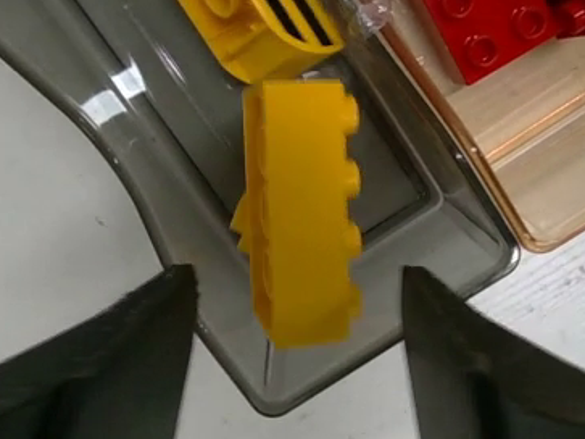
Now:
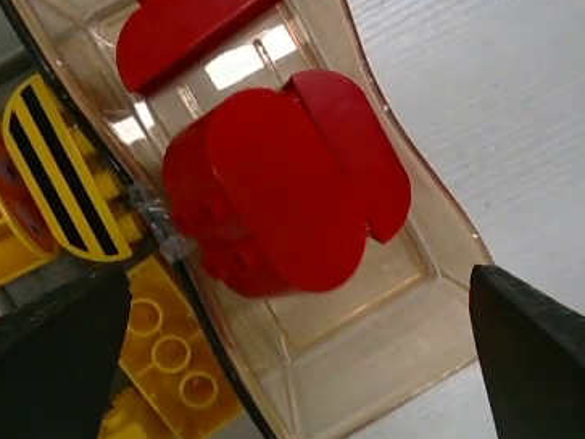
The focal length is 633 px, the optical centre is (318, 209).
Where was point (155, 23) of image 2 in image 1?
out of view
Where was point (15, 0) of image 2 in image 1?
out of view
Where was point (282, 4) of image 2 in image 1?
out of view
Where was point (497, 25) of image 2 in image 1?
out of view
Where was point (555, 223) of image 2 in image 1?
out of view
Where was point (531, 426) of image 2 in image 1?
on the gripper
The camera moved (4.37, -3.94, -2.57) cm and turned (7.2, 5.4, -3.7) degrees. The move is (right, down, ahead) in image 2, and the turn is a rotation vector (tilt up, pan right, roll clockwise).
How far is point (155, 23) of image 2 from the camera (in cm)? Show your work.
In image 1: out of view, so can't triangulate
Depth by eye ≈ 19.4 cm
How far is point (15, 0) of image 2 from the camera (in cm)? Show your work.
In image 1: out of view, so can't triangulate
Depth by eye ≈ 16.0 cm
